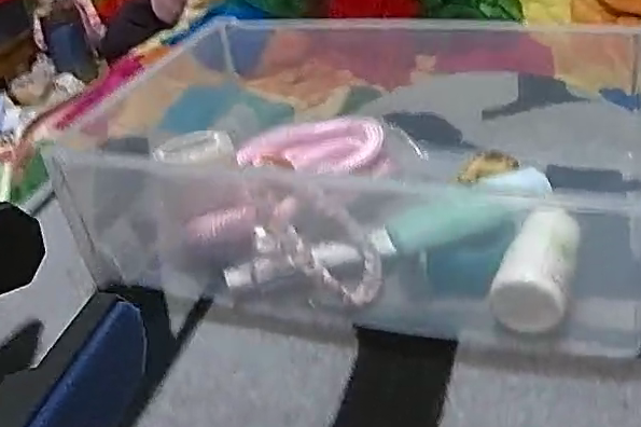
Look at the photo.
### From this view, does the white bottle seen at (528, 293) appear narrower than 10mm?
no

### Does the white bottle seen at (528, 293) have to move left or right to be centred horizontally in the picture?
left

